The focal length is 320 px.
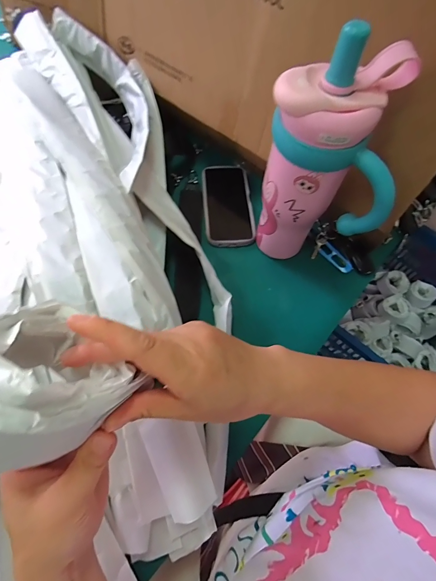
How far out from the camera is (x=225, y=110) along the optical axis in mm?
481

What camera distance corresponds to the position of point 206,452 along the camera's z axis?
366 mm

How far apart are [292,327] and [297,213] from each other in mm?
172

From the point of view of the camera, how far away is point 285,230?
0.447 meters

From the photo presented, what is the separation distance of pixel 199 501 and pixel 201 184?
0.477 meters

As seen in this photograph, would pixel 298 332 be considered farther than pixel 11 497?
Yes

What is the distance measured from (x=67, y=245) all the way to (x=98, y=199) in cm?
6.9

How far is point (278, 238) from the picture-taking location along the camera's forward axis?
0.468 m

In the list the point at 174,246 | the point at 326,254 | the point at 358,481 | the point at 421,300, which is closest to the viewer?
the point at 358,481

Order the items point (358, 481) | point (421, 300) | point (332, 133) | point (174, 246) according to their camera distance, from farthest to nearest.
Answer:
point (421, 300), point (174, 246), point (332, 133), point (358, 481)

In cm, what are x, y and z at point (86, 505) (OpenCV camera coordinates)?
(-8.3, 13.6, 20.0)

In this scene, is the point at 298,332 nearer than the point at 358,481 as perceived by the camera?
No

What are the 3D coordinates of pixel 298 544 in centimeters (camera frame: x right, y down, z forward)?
(5.9, 18.8, 23.3)

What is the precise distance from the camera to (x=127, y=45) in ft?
1.740

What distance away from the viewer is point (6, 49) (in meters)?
0.727

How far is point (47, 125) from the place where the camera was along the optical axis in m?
0.436

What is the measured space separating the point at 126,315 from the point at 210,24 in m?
0.406

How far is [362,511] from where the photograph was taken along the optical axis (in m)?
0.218

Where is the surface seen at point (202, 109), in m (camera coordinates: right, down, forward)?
(-0.025, -0.288, 0.502)

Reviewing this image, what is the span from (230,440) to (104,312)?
0.719 feet

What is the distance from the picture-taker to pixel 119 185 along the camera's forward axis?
412mm

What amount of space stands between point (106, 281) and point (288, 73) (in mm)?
274
